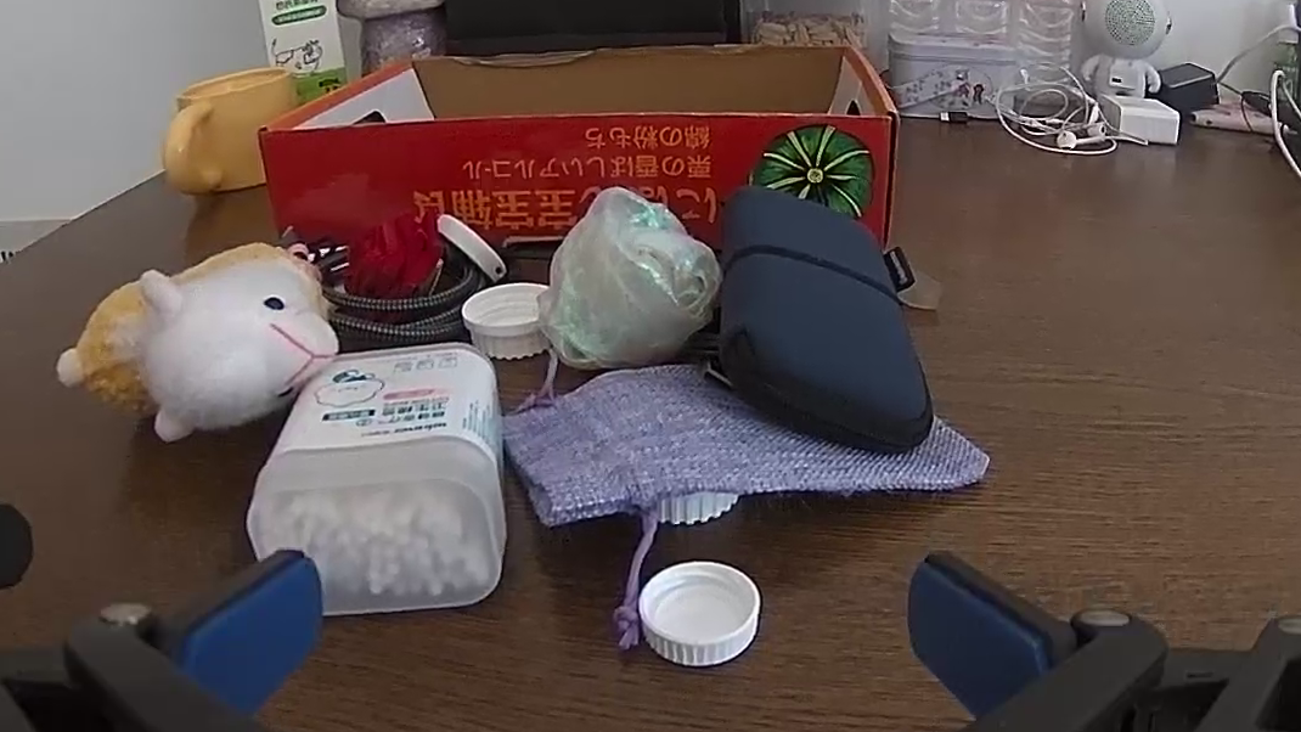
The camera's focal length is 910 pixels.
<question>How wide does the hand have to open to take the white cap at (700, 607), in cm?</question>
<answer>2.9</answer>
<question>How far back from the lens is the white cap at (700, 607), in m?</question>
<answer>0.220</answer>
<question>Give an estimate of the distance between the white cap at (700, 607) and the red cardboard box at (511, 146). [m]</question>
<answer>0.276</answer>
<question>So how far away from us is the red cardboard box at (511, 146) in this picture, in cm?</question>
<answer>43.1</answer>
